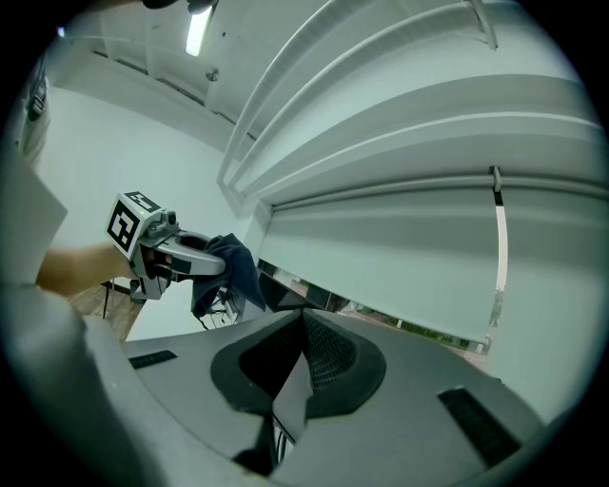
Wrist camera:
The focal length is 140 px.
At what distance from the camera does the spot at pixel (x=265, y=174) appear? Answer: 1.399 meters.
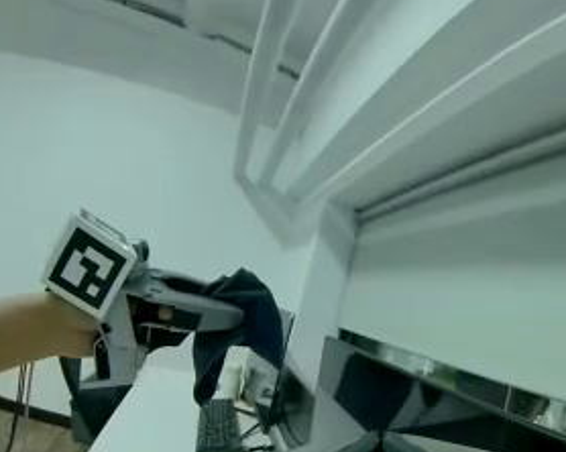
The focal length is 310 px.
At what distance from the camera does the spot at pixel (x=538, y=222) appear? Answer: 0.553 meters.
